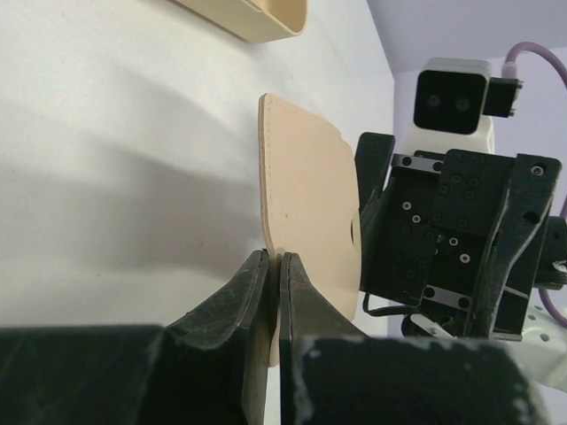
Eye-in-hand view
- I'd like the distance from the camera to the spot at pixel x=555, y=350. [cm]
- 29.9 cm
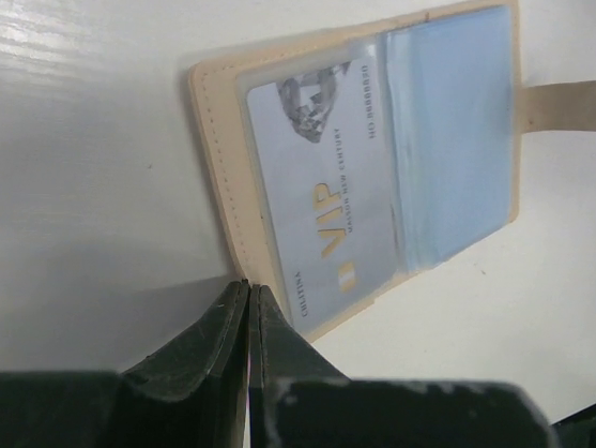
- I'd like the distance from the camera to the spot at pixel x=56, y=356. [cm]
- 12.7 cm
